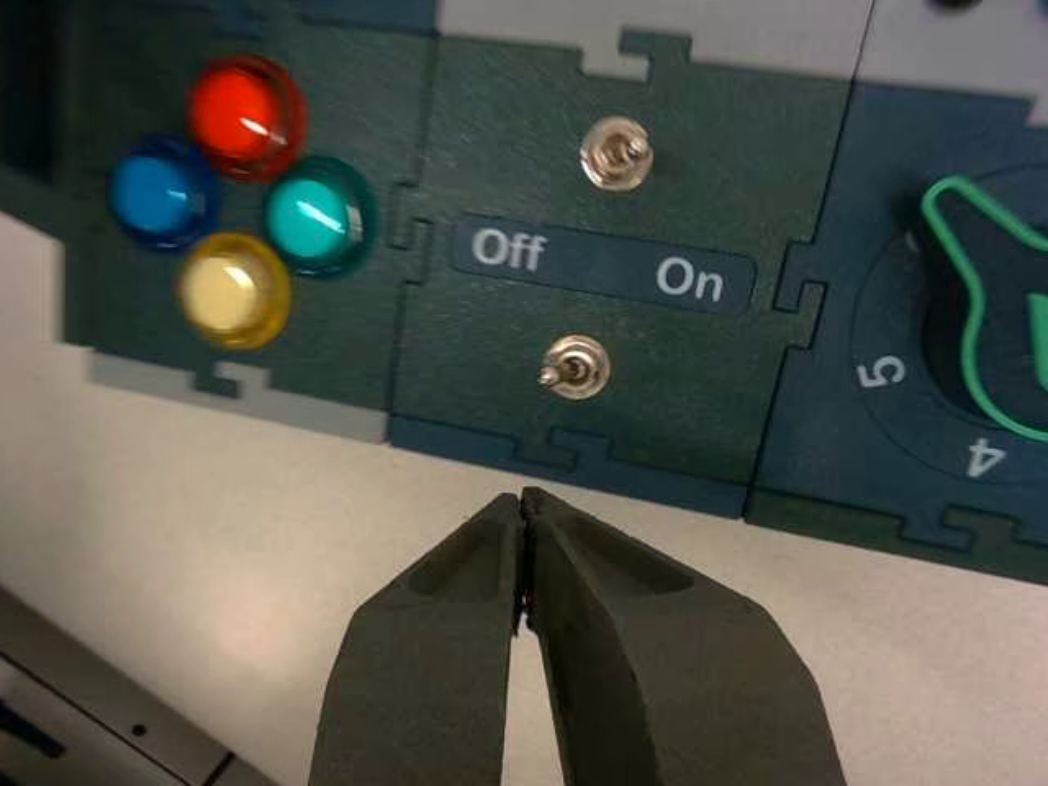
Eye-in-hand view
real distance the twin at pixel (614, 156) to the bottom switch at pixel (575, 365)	53 mm
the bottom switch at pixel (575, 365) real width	18 mm
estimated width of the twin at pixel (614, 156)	18 mm
